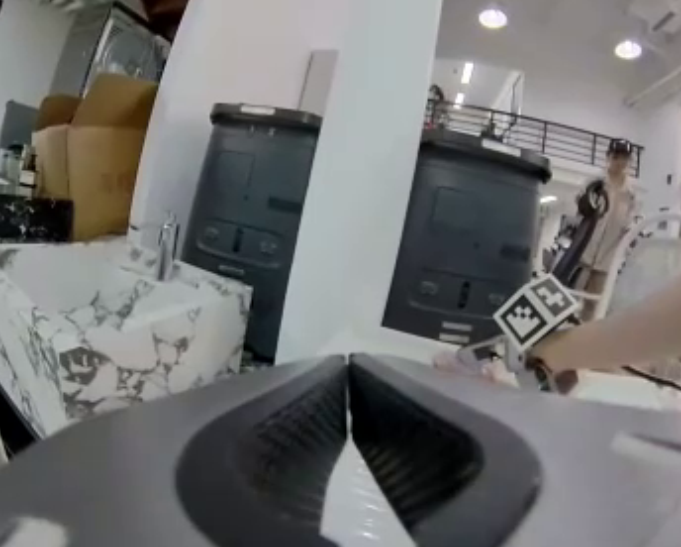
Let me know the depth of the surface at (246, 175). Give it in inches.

Roughly 39.0 in.

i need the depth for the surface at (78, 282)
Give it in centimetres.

Depth: 62.1 cm.

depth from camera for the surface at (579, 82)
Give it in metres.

Approximately 4.226 m.

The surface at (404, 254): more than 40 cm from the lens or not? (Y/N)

Y

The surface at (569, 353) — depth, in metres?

I'd say 0.338 m.

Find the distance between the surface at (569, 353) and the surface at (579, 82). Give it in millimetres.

It's about 7082 mm.

